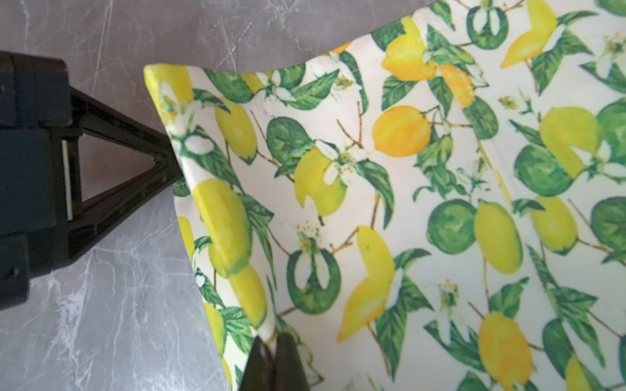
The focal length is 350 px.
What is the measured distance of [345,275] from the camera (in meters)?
0.143

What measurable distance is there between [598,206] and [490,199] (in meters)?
0.043

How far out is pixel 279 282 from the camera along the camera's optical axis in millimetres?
127

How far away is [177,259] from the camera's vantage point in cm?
18.0

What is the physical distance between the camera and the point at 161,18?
0.208 m

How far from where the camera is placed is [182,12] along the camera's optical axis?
0.681 feet

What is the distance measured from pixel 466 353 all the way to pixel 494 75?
115 millimetres

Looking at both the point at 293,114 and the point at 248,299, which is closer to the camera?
the point at 248,299

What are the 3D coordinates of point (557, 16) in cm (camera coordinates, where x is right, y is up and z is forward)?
(11.5, 8.1, 17.2)

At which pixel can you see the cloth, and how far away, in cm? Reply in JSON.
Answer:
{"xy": [540, 175], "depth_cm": 16.3}

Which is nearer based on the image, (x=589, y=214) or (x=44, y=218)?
(x=44, y=218)

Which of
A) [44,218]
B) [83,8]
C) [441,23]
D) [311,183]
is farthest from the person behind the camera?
[83,8]

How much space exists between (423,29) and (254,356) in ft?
0.529

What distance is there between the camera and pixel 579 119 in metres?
0.165

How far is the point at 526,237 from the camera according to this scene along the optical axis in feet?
0.522

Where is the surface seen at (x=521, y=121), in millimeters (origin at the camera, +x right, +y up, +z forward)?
(93, 33, 167)

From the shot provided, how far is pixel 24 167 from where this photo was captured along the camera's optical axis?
88 mm

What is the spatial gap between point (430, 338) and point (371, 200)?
2.11 inches
